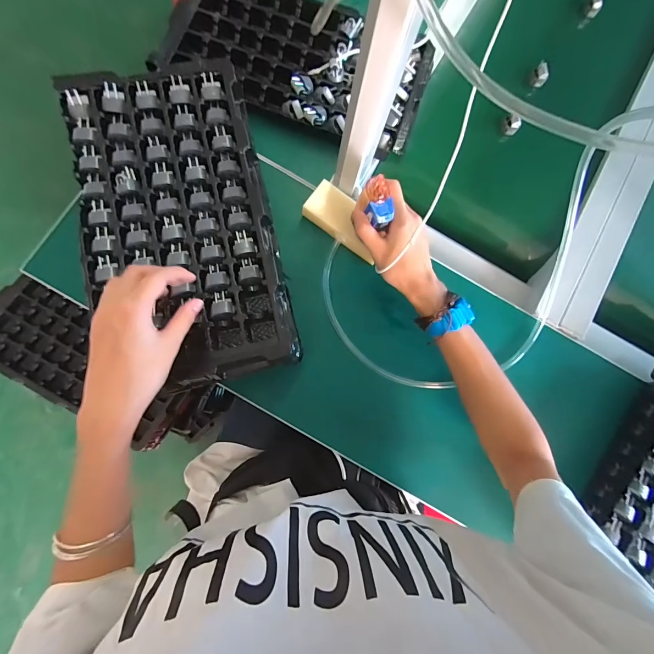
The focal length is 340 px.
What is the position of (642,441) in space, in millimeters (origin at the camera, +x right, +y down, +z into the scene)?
(407, 147, 442)

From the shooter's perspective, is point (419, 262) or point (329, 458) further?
point (329, 458)

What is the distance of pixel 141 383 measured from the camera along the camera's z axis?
278mm

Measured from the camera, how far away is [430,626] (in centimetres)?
20.5

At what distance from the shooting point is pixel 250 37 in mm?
485

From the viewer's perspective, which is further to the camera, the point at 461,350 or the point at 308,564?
the point at 461,350

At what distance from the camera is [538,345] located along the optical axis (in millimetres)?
495

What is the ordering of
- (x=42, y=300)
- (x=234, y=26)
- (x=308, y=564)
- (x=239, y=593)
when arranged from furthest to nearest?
(x=42, y=300), (x=234, y=26), (x=308, y=564), (x=239, y=593)

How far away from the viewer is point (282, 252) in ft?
1.554

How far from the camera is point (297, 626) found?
20.5 centimetres

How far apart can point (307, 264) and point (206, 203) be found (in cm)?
15.1

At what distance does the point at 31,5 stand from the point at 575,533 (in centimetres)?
223.6

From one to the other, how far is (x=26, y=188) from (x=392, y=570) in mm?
1850

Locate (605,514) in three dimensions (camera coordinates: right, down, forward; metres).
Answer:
(0.345, 0.233, 0.425)

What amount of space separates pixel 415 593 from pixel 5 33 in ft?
7.080

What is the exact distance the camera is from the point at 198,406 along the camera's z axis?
79.6cm

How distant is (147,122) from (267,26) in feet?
0.840

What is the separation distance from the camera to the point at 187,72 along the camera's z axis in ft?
1.304

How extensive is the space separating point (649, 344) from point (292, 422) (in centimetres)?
59.7

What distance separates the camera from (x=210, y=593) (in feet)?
0.707

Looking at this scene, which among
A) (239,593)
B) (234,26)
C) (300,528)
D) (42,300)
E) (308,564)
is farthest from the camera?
(42,300)

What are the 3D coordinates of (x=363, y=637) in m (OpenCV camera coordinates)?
(0.021, 0.180, 0.199)
